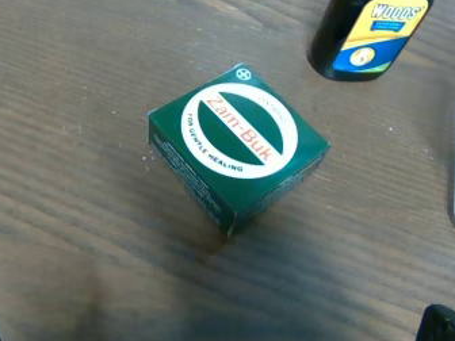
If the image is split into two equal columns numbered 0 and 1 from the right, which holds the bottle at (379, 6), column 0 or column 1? column 0
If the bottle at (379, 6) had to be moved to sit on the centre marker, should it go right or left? left
